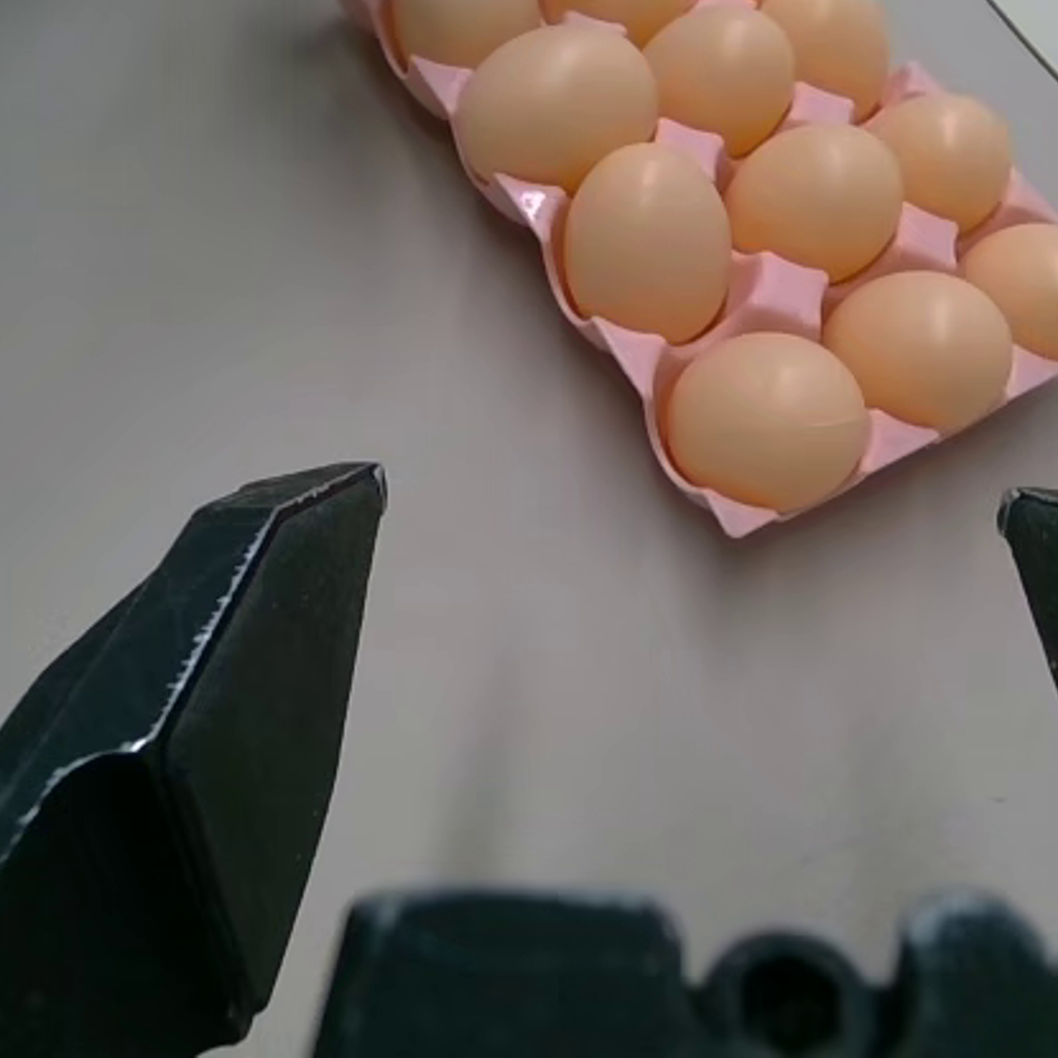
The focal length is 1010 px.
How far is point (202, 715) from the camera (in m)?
0.060
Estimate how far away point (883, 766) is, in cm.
20.3
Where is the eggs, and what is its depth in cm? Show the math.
Location: (722, 70)
Edges: (658, 34), (792, 101)
Apparent size = √((792 − 658)² + (101 − 34)²) = 150 px
Physical size ≈ 3.9 cm
Distance from the camera = focal length × physical size / apparent size = 1010 × 3.9 / 150 = 26.3 cm
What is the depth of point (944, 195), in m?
0.255
